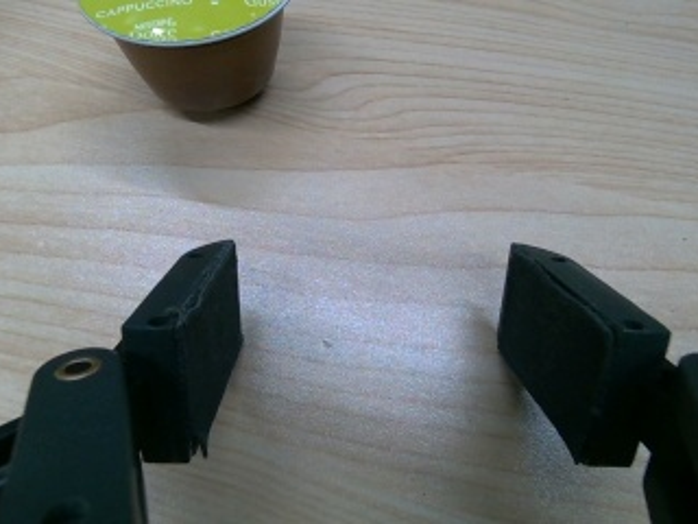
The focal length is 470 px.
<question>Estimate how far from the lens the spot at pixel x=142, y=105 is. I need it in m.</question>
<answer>About 0.138 m.</answer>
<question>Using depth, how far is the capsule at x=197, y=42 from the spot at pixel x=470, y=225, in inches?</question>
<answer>Close to 3.0 in.</answer>
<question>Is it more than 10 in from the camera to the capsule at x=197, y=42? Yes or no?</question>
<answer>No.</answer>
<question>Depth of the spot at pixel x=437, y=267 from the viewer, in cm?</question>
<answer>Depth: 11.6 cm.</answer>
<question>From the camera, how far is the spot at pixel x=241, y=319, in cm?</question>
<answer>Looks like 10.6 cm.</answer>
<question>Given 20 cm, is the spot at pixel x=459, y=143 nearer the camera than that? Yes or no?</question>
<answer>Yes.</answer>
